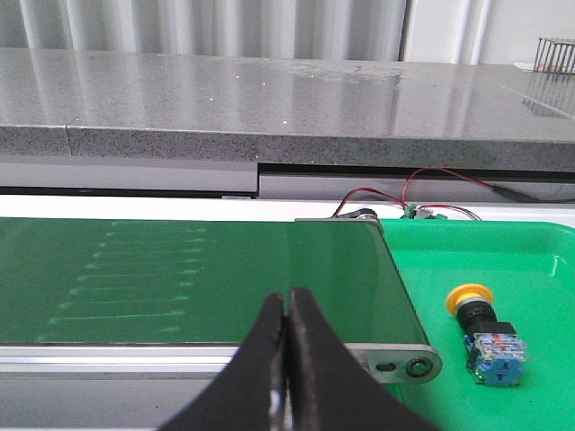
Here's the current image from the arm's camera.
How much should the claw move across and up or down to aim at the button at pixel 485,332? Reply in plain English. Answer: 0.14 m to the right and 0.13 m down, roughly.
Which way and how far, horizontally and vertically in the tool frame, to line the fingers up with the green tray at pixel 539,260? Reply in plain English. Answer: Aligning the claw with the green tray at pixel 539,260 in the end effector's frame takes 0.26 m to the right and 0.15 m down.
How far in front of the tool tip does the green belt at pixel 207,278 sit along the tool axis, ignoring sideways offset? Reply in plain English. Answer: Around 0.18 m forward.
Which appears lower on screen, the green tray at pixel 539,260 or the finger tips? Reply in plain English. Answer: In the picture, the finger tips appear lower than the green tray at pixel 539,260.
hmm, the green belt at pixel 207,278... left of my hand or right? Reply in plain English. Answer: left
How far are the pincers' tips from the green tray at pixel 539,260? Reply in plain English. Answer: Estimated at 0.44 m.
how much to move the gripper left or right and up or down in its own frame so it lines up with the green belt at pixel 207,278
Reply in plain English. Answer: To center the green belt at pixel 207,278 on the tool axis, the gripper moves 0.06 m to the left and 0.09 m down.
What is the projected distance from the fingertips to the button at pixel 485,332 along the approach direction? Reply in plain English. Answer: Close to 0.18 m.
